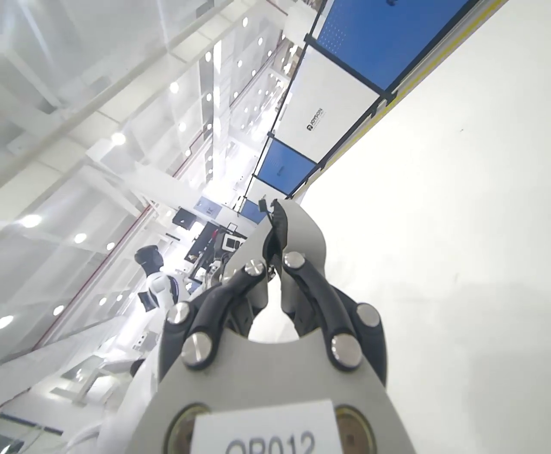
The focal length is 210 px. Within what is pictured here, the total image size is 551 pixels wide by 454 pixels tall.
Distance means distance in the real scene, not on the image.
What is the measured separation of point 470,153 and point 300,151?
10.212 ft

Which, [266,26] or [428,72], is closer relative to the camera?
[428,72]

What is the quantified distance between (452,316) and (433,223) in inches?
3.62

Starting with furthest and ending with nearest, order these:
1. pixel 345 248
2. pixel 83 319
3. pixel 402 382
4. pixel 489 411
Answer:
pixel 83 319, pixel 345 248, pixel 402 382, pixel 489 411

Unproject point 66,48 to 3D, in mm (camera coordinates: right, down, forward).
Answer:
(-4345, -3448, 3848)

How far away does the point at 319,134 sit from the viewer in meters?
2.785

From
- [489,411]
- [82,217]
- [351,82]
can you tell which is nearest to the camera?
[489,411]

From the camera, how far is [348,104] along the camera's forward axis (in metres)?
2.312

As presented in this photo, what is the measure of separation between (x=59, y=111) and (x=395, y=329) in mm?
6860

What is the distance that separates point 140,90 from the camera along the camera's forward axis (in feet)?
16.353

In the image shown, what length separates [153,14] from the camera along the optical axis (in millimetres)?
4816

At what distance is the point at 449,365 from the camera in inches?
5.19

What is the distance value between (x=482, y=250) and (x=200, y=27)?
8.333m

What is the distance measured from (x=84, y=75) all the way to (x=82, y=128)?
115.7cm

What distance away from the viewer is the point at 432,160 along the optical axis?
0.804ft

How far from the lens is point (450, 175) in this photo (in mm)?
209

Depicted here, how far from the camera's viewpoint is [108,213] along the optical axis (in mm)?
5784

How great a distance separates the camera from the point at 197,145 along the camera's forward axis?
23.219 feet

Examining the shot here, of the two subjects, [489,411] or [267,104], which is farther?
[267,104]

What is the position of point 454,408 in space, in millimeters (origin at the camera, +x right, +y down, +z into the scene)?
(109, 119, 119)

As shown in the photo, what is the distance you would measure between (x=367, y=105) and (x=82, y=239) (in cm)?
753.0

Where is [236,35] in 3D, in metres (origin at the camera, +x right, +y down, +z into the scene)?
(-1.460, -6.212, 6.581)

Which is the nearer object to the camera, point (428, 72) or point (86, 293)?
point (428, 72)
